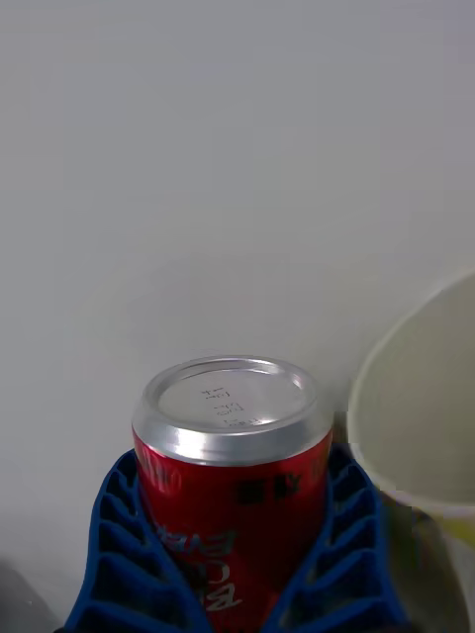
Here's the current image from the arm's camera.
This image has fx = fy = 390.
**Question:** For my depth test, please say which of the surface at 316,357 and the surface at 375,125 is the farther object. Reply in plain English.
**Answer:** I think the surface at 316,357.

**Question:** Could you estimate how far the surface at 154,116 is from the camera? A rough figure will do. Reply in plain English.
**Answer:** Roughly 33 centimeters from the viewpoint.

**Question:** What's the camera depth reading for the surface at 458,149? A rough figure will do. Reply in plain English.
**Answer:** 29 centimeters, roughly.

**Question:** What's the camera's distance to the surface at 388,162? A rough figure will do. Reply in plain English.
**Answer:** The camera is 30 centimeters from the surface at 388,162.

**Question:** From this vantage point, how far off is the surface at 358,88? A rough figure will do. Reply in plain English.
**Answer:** Depth: 29 centimeters.

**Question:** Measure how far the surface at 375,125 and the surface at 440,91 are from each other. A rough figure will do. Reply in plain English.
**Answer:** roughly 5 centimeters

